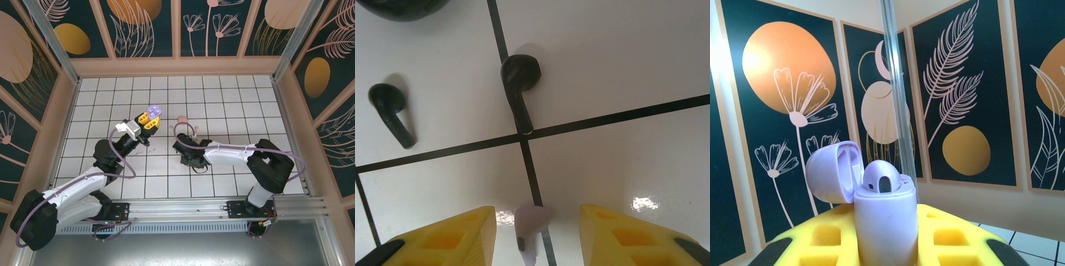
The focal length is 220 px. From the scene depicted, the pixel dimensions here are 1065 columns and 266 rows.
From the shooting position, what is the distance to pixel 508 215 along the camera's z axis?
109 millimetres

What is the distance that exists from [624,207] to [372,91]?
128 mm

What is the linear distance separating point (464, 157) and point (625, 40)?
0.089 m

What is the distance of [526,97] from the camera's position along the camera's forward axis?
99 millimetres

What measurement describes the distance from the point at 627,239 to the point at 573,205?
3.4 centimetres

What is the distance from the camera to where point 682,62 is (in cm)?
8.6

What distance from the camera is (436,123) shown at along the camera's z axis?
109mm

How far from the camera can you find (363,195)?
0.408ft

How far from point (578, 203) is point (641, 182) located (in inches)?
1.15

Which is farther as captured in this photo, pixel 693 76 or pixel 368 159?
pixel 368 159

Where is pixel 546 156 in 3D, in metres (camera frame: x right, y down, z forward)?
(0.006, 0.011, 0.101)

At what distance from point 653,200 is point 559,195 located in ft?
0.134

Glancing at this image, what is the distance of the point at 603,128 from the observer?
0.311ft

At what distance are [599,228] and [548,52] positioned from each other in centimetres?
7.1

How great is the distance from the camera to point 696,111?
8.7cm

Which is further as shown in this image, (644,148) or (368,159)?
(368,159)

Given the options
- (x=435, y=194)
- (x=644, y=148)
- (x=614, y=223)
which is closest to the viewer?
(x=614, y=223)

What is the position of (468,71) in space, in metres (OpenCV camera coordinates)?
(-0.030, -0.028, 0.102)

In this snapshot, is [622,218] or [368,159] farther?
[368,159]

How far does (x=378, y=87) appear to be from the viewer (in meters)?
0.102

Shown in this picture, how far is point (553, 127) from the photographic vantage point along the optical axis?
0.324 feet

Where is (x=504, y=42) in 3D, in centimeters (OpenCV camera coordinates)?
(-1.2, -4.0, 9.7)

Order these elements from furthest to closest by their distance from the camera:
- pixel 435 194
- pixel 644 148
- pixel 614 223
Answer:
1. pixel 435 194
2. pixel 644 148
3. pixel 614 223
